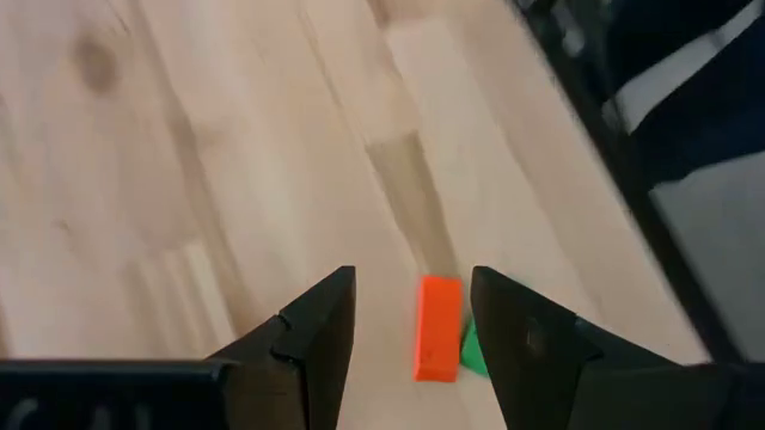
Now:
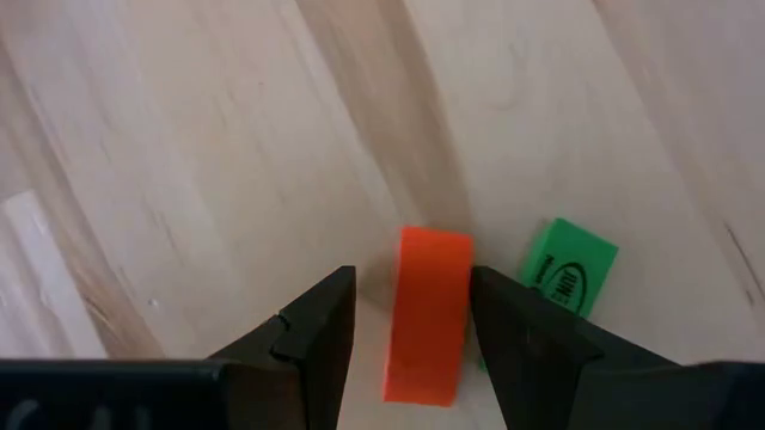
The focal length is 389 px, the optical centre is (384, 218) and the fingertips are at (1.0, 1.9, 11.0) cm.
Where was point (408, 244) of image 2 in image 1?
[426, 285]
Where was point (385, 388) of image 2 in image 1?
[417, 370]
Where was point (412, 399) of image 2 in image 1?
[428, 379]
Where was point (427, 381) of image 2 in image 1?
[441, 367]
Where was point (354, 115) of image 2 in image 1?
[394, 210]
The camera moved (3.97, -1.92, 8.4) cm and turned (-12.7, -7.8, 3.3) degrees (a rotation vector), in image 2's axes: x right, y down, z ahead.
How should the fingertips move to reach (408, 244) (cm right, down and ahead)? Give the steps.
In image 1: (426, 285)
Lens distortion: small
Without the rotation = (426, 285) rotated by (12.7, 7.8, -3.3) degrees = (481, 194)
Disparity in x = 481 − 408 = 73 px
Pixels from centre = 481 − 384 = 97 px
Depth = (focal length × move right − pixels from centre × move ahead) / disparity = (389 × 3.97 − 97 × 8.4) / 73 = (1544.33 − 814.8) / 73 = 729.53 / 73 = 10.0 cm
Right of the camera = (x − centre x) × depth / focal length = (408 − 384) × 10.0 / 389 = 0.6 cm
Down from the camera = (y − centre y) × depth / focal length = (244 − 218) × 10.0 / 389 = 0.7 cm
From the fingertips = (right, down, depth) − fingertips = (0.6, 0.7, 10.0) − (1.0, 1.9, 11.0) = (-0.4, -1.2, -1.0) cm
If I closed now, would that point be between the fingertips? maybe
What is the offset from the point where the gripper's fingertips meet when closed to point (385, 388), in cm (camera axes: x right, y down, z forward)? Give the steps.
In image 1: (417, 370)
Lens distortion: small
Without the rotation = (417, 370) rotated by (12.7, 7.8, -3.3) degrees = (474, 276)
Disparity in y = 276 − 388 = -112 px
Pixels from centre = 276 − 218 = 58 px
Depth = (focal length × move down − pixels from centre × move ahead) / disparity = (389 × (-1.92) − 58 × 8.4) / (-112) = (-746.88 − 487.2) / (-112) = -1234.08 / (-112) = 11.0 cm
Right of the camera = (x − centre x) × depth / focal length = (385 − 384) × 11.0 / 389 = 0.0 cm
Down from the camera = (y − centre y) × depth / focal length = (388 − 218) × 11.0 / 389 = 4.8 cm
From the fingertips = (right, down, depth) − fingertips = (0.0, 4.8, 11.0) − (1.0, 1.9, 11.0) = (-1.0, 2.9, 0.0) cm
If I closed now, would that point be between the fingertips? no
